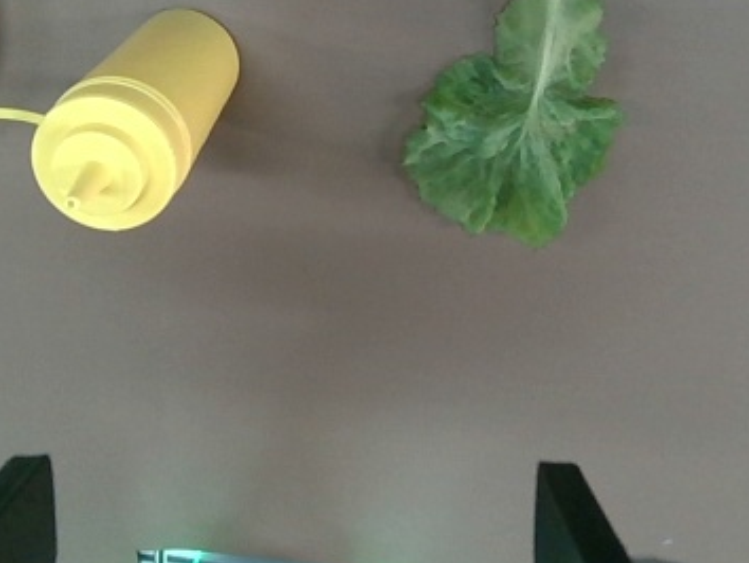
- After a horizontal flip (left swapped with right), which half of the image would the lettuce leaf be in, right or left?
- left
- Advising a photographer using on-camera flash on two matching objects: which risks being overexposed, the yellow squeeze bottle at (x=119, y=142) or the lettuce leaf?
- the yellow squeeze bottle
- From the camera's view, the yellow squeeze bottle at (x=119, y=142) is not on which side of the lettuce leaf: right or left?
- right
